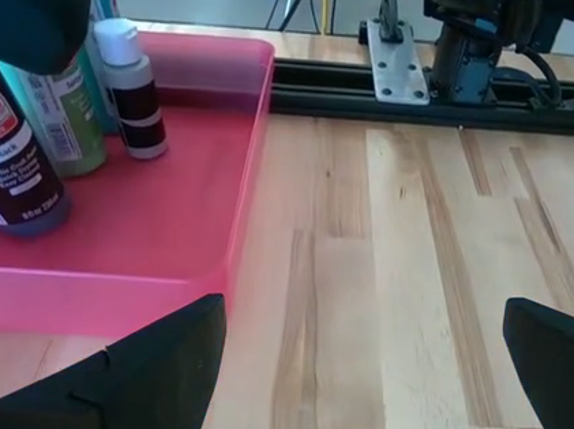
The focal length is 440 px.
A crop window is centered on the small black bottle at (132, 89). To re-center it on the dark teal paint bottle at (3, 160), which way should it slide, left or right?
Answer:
left
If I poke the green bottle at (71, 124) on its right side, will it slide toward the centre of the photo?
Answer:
no
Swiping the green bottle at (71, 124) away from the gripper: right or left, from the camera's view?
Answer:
left
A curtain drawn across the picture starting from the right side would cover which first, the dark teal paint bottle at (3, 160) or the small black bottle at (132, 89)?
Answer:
the small black bottle
